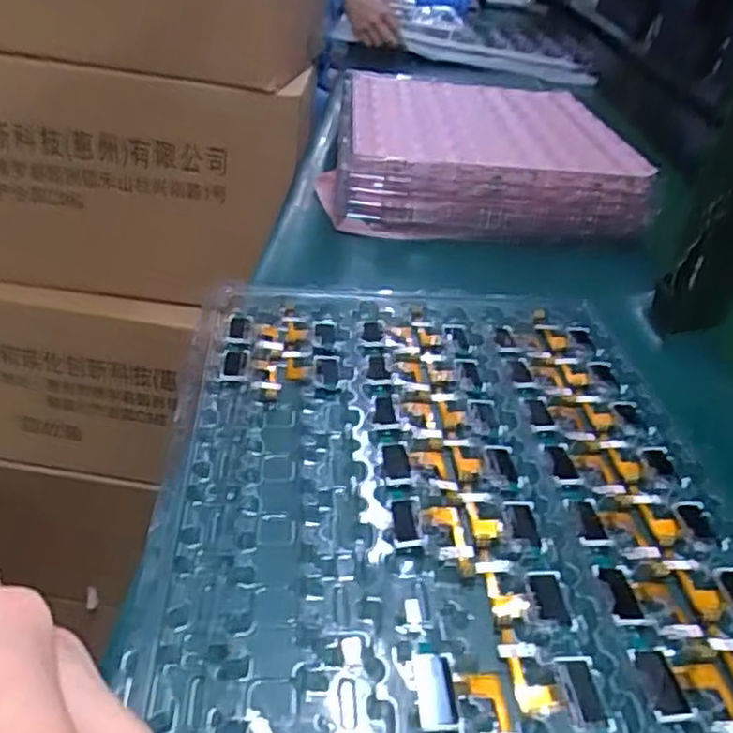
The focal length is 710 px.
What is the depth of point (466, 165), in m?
0.785
